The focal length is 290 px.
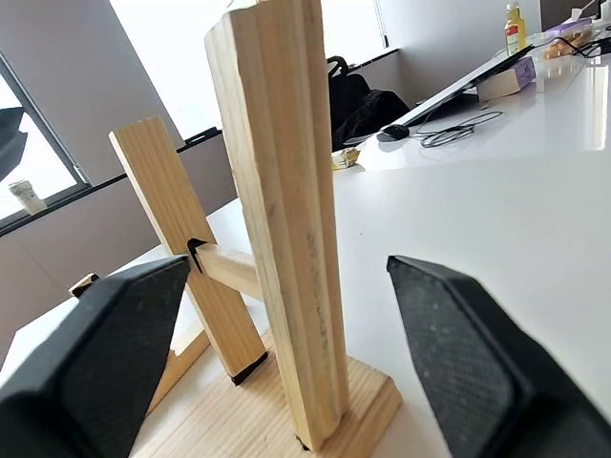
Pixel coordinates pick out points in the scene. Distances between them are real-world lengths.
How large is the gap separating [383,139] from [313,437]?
80.2 cm

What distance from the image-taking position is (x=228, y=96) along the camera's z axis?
0.285 ft

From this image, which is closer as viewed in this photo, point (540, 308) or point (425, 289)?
point (425, 289)

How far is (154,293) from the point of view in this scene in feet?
0.261

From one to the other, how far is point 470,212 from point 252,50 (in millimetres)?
358

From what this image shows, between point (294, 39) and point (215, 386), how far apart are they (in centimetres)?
25.2

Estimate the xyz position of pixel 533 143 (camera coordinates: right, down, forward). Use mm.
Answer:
(370, -160, 451)

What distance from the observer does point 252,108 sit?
8.5 centimetres

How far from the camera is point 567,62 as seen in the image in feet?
2.595

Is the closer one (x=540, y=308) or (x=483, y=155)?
(x=540, y=308)

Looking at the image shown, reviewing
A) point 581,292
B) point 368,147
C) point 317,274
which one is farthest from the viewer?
point 368,147

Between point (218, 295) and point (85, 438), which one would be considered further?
point (218, 295)

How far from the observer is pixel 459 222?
0.348m

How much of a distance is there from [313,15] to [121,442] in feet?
0.408

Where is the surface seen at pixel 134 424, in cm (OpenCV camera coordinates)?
(-3.9, 4.2, 6.9)

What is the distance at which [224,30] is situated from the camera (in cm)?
7.7

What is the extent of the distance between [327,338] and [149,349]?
0.285 feet

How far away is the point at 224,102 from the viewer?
89mm

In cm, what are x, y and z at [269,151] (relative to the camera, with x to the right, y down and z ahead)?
(-0.8, -3.1, 9.3)

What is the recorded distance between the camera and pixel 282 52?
85 mm

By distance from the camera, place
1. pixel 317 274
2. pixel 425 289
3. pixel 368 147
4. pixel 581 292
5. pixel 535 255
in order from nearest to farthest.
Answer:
pixel 425 289 < pixel 317 274 < pixel 581 292 < pixel 535 255 < pixel 368 147

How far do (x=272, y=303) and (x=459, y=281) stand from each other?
7.6 cm

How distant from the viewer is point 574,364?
0.570 ft
